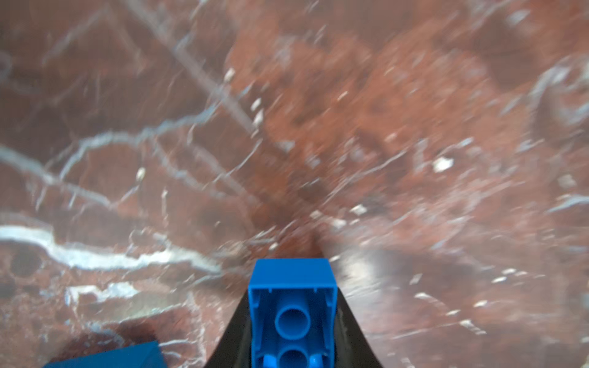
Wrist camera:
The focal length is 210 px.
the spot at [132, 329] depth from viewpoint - 10.8 centimeters
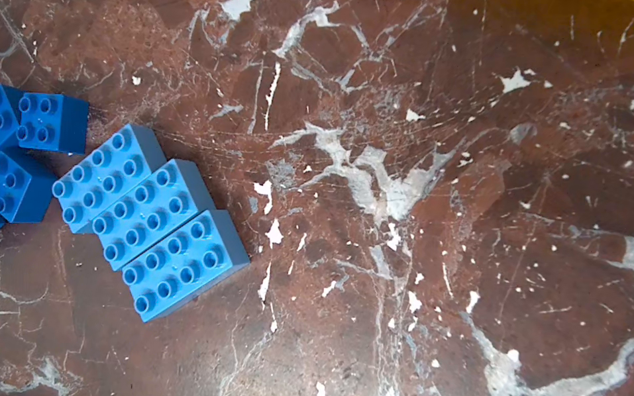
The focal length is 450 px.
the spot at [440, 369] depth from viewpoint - 21.5 centimeters
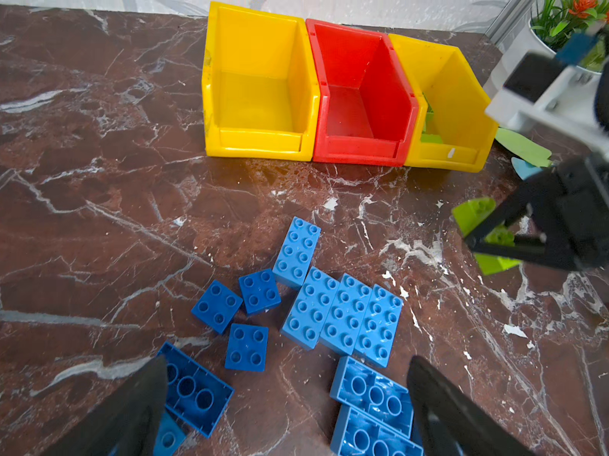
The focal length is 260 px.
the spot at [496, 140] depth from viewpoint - 46.1 centimeters
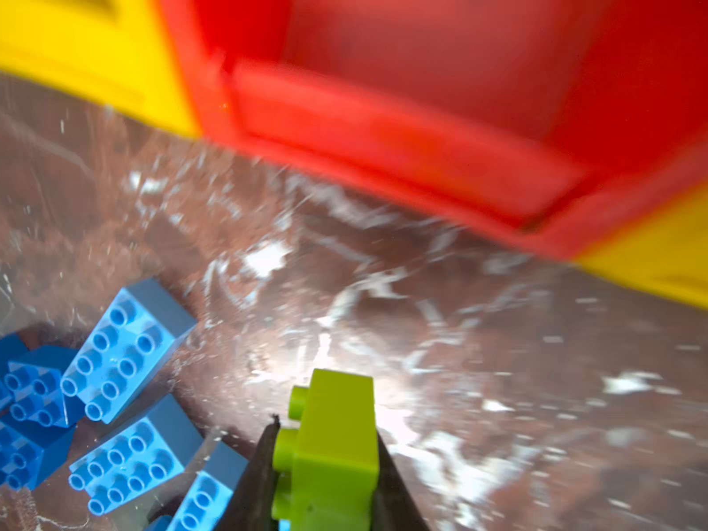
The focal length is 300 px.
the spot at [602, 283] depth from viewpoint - 12.9 centimeters
